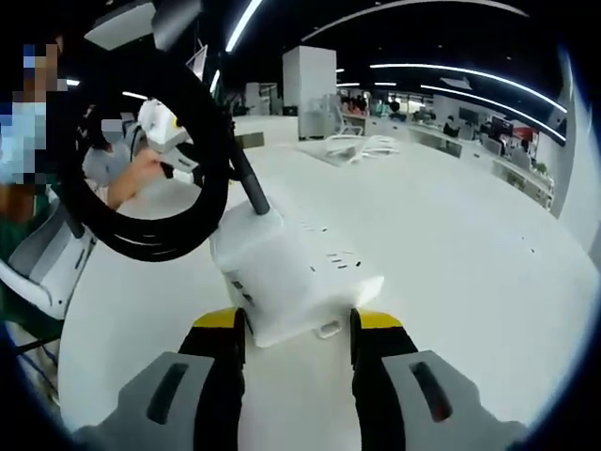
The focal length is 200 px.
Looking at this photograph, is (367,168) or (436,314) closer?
(436,314)

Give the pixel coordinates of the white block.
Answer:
(286, 277)

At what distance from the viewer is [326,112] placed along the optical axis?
3622 millimetres

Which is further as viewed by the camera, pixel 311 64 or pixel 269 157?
pixel 311 64

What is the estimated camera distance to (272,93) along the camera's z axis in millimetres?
4045

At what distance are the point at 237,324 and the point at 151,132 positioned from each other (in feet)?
0.97

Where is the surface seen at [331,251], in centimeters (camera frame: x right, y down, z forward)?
(2.4, 1.7, 13.8)

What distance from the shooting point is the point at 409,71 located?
314.4 cm

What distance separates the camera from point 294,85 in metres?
3.71

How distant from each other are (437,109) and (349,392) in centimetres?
524.3

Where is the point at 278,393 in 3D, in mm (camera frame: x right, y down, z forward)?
(-11, 94, 83)

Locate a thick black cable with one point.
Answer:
[164, 150]

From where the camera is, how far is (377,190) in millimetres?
314

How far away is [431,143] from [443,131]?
0.32 metres

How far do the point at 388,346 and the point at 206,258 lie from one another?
17.0cm

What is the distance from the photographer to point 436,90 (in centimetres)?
295.0

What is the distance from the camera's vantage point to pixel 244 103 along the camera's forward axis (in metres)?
4.04

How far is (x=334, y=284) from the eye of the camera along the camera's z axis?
0.11 meters

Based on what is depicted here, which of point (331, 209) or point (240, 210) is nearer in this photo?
point (240, 210)
